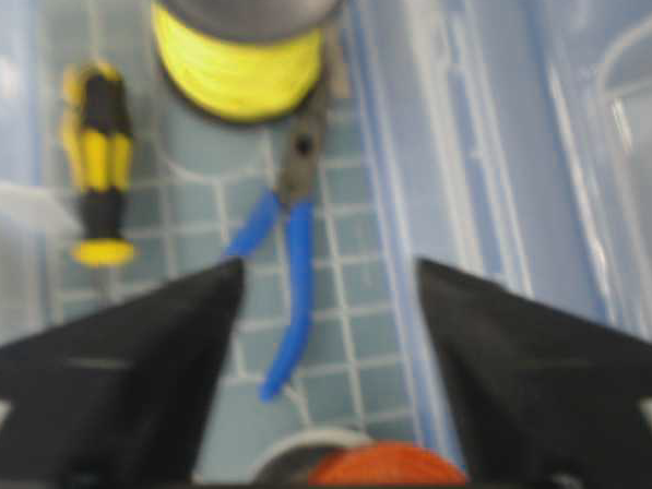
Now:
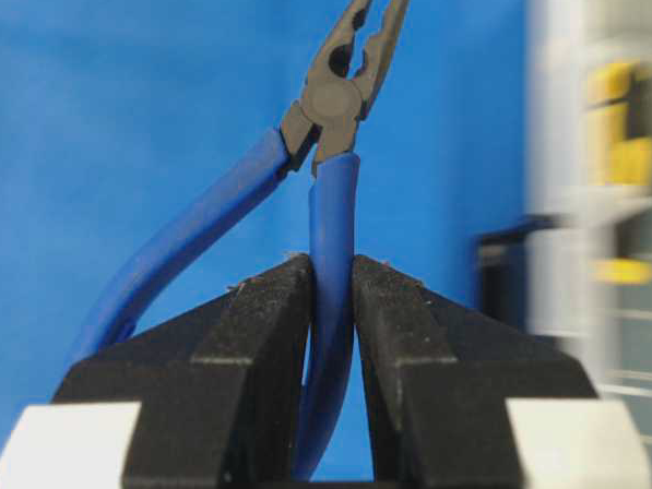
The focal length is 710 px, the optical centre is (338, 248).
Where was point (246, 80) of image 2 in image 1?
out of view
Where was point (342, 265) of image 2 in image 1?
moved
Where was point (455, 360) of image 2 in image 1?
on the gripper
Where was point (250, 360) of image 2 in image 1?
on the gripper
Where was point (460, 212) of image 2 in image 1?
out of view
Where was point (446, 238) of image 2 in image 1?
out of view
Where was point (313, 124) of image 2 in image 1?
moved
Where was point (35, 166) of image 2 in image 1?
out of view
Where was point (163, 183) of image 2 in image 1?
out of view
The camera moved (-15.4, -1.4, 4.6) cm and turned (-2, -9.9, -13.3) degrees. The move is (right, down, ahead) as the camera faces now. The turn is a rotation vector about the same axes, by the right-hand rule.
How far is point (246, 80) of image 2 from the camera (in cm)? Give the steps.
Same point in image 1: out of view, so can't triangulate
Estimated depth ≈ 30.3 cm
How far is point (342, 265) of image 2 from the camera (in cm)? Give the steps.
Same point in image 1: it moved, so can't triangulate
Estimated depth ≈ 13.6 cm
